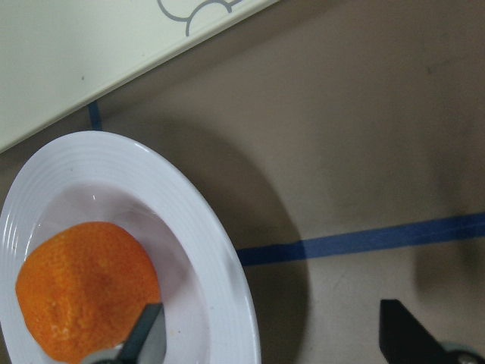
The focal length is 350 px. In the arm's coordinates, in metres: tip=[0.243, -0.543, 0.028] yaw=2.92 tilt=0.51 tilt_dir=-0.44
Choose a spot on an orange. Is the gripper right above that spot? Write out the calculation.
Orange: pixel (85, 287)
Going straight down, the gripper lands at: (294, 290)
Error right in the image ≈ -0.087 m
Error up in the image ≈ 0.007 m
Image right, in the arm's axes = (cos(yaw), sin(yaw)) = (cos(2.92), sin(2.92)) = (-0.976, 0.220)
Image up, in the arm's axes = (-sin(yaw), cos(yaw)) = (-0.220, -0.976)
Move = error right × image right + error up × image up = -0.087 × (-0.976, 0.220) + 0.007 × (-0.220, -0.976) = (0.083, -0.026) m
Goal = tip + move = (0.243, -0.543) + (0.083, -0.026) = (0.326, -0.569) m
Distance to move = √(0.083² + (-0.026)²) = 0.087 m
Lined up (within 0.02 m)? 0.087 ≥ 0.02, so no
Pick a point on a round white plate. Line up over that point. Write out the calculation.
Round white plate: pixel (89, 176)
Going straight down, the gripper lands at: (294, 290)
Error right in the image ≈ -0.120 m
Error up in the image ≈ 0.063 m
Image right, in the arm's axes = (cos(yaw), sin(yaw)) = (cos(2.92), sin(2.92)) = (-0.976, 0.220)
Image up, in the arm's axes = (-sin(yaw), cos(yaw)) = (-0.220, -0.976)
Move = error right × image right + error up × image up = -0.120 × (-0.976, 0.220) + 0.063 × (-0.220, -0.976) = (0.103, -0.088) m
Goal = tip + move = (0.243, -0.543) + (0.103, -0.088) = (0.346, -0.631) m
Distance to move = √(0.103² + (-0.088)²) = 0.135 m
Lined up already (within 0.02 m)? 0.135 ≥ 0.02, so no
